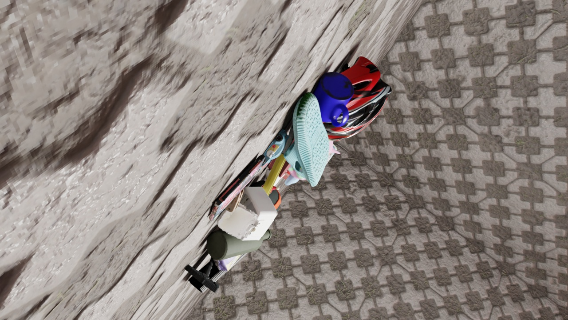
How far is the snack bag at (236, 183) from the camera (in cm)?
81.2
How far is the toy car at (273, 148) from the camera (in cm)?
90.8
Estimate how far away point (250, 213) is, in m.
0.896
